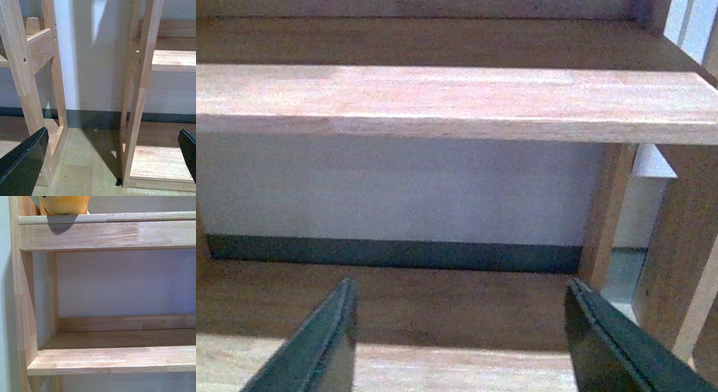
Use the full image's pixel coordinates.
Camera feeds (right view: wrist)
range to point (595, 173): 75.5cm
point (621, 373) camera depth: 8.0cm
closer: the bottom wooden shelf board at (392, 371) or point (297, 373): Point (297, 373)
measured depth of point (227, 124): 37.2cm
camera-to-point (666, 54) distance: 51.0cm
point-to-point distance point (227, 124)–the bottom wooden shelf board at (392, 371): 43.7cm
